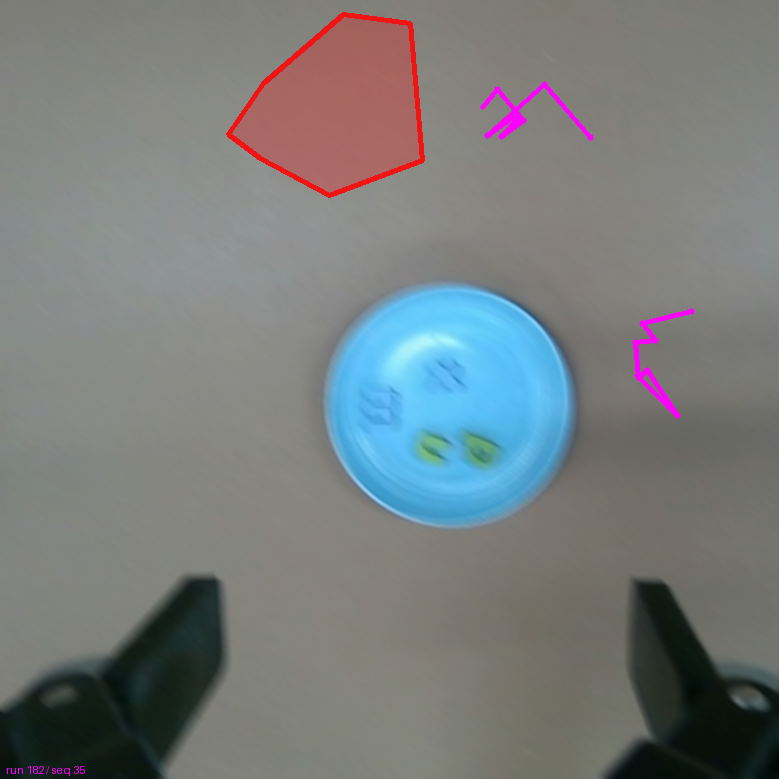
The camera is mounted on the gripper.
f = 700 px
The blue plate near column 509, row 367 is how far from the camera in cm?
roughly 58.6 cm
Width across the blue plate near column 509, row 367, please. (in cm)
roughly 20.0 cm
